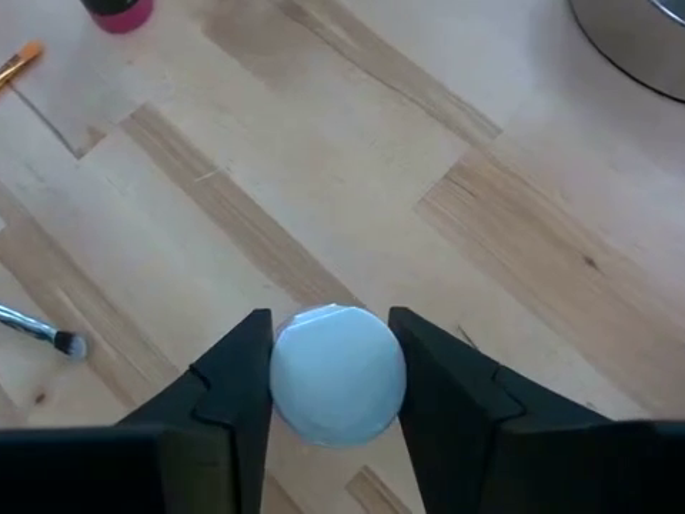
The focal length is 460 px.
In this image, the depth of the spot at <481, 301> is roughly 17.6 cm.
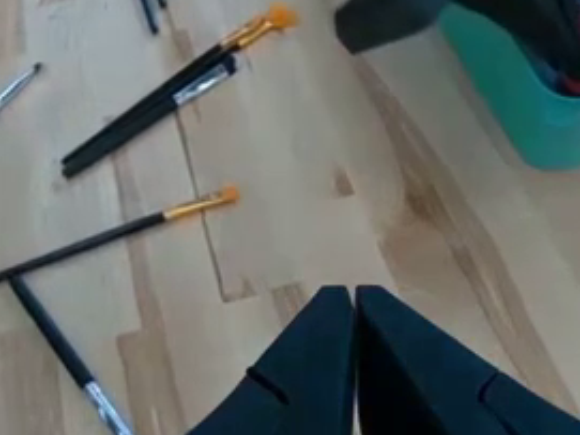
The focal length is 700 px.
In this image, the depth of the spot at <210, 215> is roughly 39.1 cm.
